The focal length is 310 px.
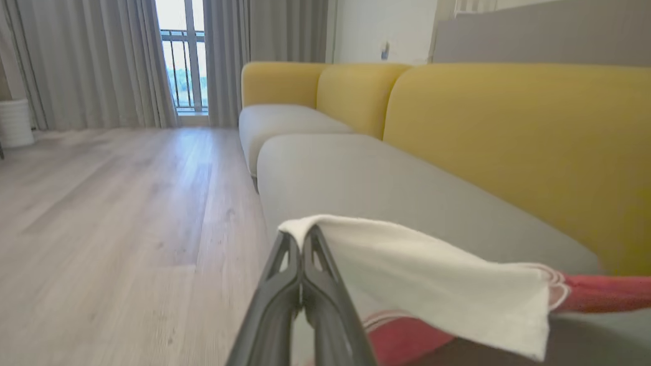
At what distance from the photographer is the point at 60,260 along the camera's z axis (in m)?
0.937

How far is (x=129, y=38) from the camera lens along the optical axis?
2.790 meters

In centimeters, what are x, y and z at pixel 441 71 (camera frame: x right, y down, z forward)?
(43.3, -41.8, 121.4)

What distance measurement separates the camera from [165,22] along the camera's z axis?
299.9 cm

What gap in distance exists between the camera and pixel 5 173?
1.640 m

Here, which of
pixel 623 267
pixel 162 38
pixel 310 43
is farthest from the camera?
pixel 310 43

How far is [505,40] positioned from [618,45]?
1.381ft

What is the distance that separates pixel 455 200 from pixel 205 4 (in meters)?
3.147

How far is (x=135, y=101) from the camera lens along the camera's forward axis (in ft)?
9.707

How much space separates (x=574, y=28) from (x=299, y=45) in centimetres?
268.2

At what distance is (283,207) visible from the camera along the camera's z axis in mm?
765

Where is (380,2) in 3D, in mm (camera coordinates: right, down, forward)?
(368, -1214, 2173)

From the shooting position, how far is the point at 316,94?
100.71 inches

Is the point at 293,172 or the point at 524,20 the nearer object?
the point at 293,172

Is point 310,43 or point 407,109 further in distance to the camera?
point 310,43

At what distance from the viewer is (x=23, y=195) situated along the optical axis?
1389mm

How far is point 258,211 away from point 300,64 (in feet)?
5.225

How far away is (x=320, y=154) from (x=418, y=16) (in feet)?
3.971

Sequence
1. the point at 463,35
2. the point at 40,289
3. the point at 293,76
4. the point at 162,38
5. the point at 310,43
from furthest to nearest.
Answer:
the point at 310,43 > the point at 162,38 > the point at 293,76 > the point at 463,35 > the point at 40,289

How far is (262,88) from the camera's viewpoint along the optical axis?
2464 millimetres

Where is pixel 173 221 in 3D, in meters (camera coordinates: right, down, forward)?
(-0.657, 0.167, 1.256)

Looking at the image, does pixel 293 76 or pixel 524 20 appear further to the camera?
pixel 293 76

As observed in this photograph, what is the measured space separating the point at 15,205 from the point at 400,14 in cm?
232.2
